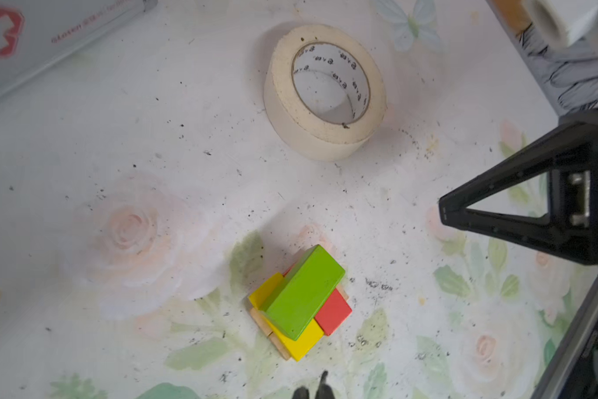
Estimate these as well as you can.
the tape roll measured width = 113 millimetres
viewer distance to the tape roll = 316 millimetres
